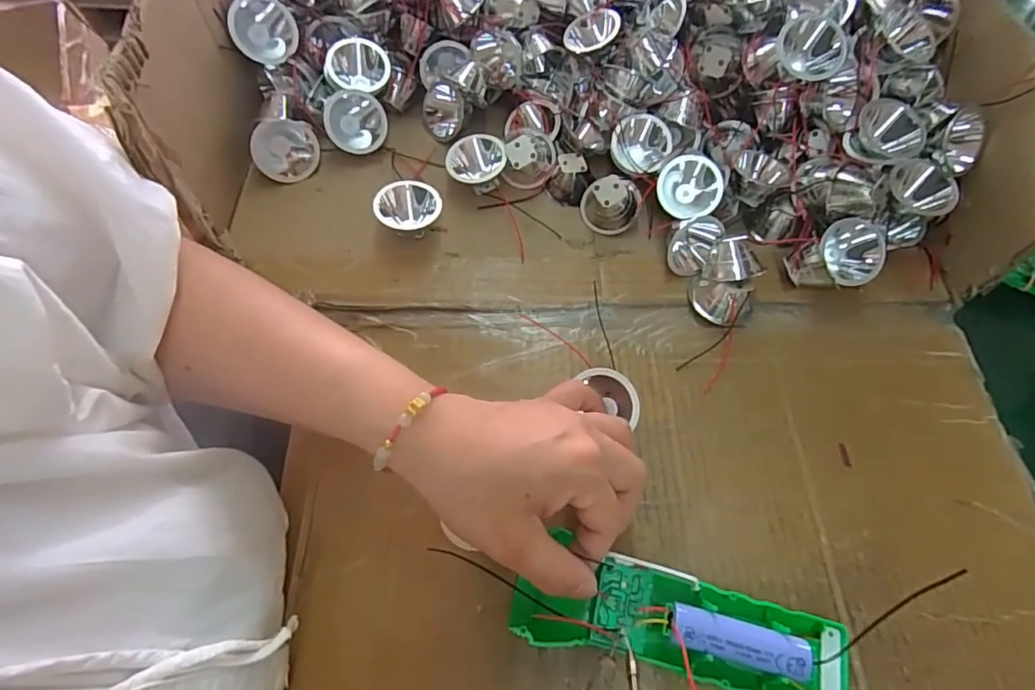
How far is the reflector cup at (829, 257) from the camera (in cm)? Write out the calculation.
Edges: (784, 259), (886, 259)
Real span ≈ 6.6 cm
Apparent span = 886 − 784 = 102 px
Focal length ≈ 540 px
Distance from the camera = focal length × real span / apparent span = 540 × 6.6 / 102 = 34.9 cm
